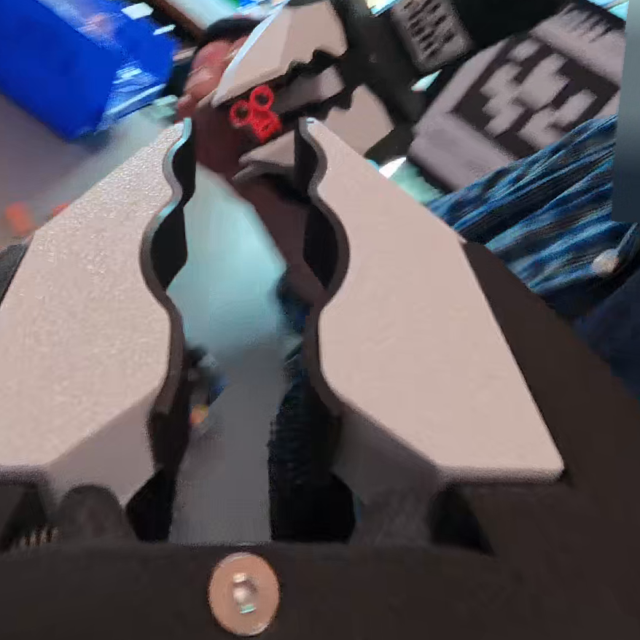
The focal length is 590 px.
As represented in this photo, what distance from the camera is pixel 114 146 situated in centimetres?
57.3

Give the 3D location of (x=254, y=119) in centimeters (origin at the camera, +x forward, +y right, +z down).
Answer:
(17.4, -2.1, -6.4)

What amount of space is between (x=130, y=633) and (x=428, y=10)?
0.292 meters

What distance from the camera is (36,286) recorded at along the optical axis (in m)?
0.082

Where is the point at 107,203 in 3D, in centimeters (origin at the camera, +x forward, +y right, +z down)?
(9.7, -3.7, -2.1)

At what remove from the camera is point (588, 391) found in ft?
0.259

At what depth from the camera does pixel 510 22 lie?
256mm

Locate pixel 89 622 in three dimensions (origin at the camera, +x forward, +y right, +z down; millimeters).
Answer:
(52, -19, 23)

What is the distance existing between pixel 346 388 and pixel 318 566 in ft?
0.074

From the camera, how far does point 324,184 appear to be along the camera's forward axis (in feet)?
0.349

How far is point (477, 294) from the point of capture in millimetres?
89

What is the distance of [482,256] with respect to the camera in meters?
0.095

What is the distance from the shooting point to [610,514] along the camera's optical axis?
68 mm

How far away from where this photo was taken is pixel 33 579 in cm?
5.4
